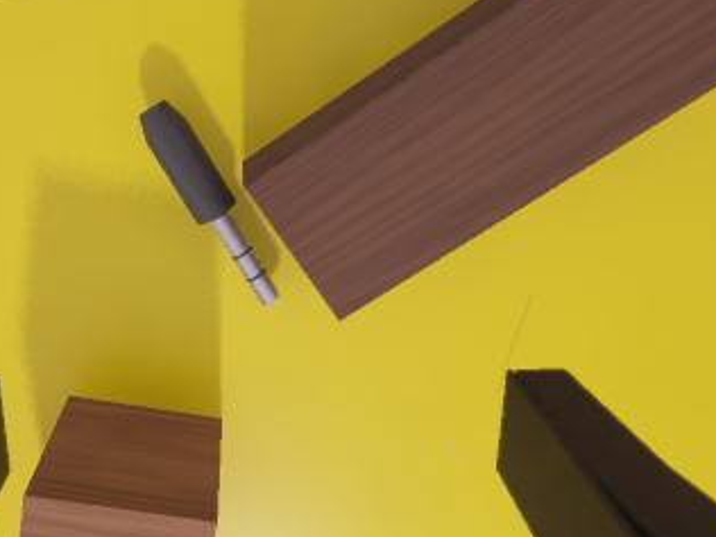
- How far away does the plug near x=202, y=191 sit from the point where this was shot? Give it in centimetres. Just the number.
= 17.8
- Q: distance between the cube near x=118, y=524 and the block near x=513, y=96? Give it in centimetres. Just the number.
= 13.6
- The plug near x=202, y=191 from pixel x=513, y=177, distance? Give it in centimetres. Just the number.
= 7.5
- Depth reading at pixel x=526, y=388? Give it in centimetres. Just the number.
= 10.6
- What distance separates pixel x=653, y=422 from pixel x=377, y=381? Give it in centimetres. Just the number.
= 8.6
- If I'm looking through this camera, how far away is the cube near x=118, y=524? Give it in centimetres. Just the number.
= 16.7
